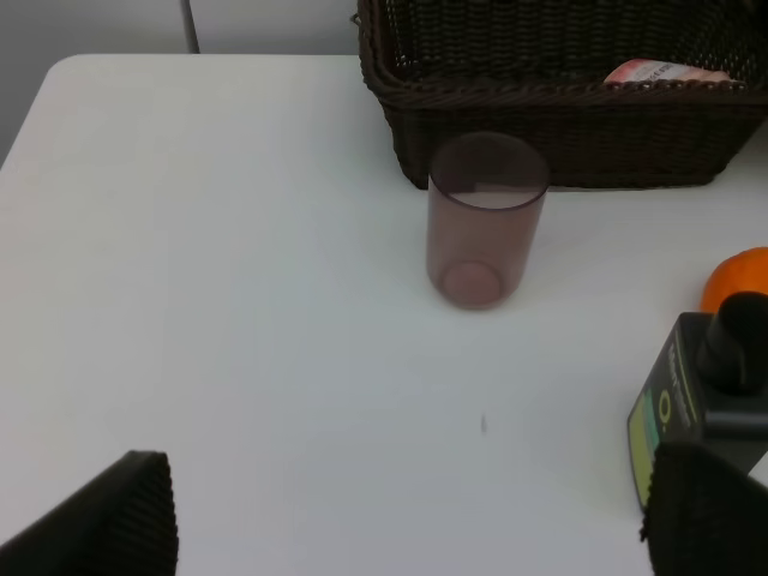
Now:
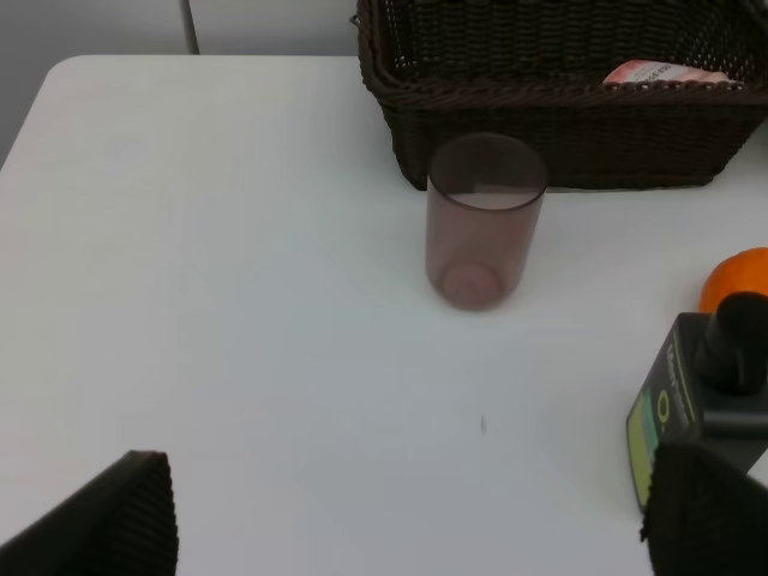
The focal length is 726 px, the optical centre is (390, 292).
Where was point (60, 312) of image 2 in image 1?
[60, 311]
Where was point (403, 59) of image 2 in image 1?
[404, 58]
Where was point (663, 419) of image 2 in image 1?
[664, 419]
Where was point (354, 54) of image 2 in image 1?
[355, 53]
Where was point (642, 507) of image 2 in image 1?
[643, 507]
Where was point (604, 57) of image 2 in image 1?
[605, 56]
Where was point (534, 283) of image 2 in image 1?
[535, 283]
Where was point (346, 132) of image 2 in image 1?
[346, 131]
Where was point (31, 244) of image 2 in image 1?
[31, 242]
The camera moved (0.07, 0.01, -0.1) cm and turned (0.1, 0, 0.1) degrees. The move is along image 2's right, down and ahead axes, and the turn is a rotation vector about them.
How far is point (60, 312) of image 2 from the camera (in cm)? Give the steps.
Match in image 1: (60, 311)
Lens distortion: small
With the camera's turn undone = (60, 311) rotated by (-0.1, 0, -0.1) degrees = (60, 313)
Disparity in y = 313 − 312 = 1 px, too small to triangulate
Depth by eye ≈ 46.4 cm
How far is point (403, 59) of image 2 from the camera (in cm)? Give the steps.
Match in image 1: (404, 58)
Lens distortion: small
With the camera's turn undone = (404, 58) rotated by (-0.1, 0, -0.1) degrees = (404, 59)
Disparity in x = 404 − 403 = 1 px, too small to triangulate
Depth by eye ≈ 60.5 cm
